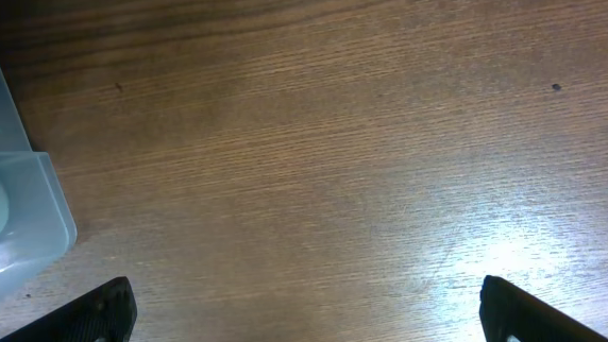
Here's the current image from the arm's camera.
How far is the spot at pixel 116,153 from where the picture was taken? 0.235 metres
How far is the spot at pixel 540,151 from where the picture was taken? 0.227 metres
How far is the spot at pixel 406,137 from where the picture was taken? 0.228 metres
